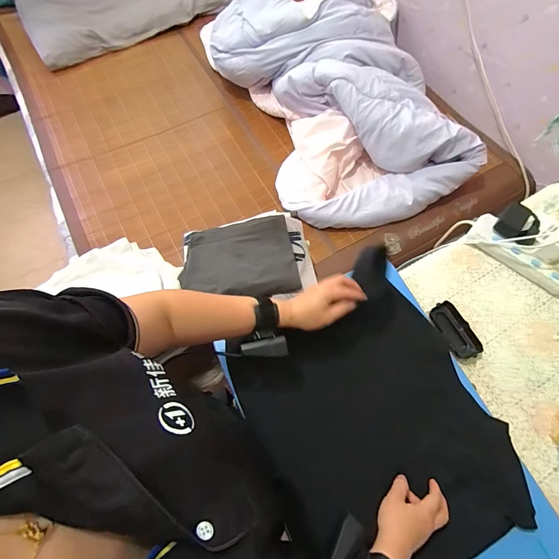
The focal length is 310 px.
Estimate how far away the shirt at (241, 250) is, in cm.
76.8
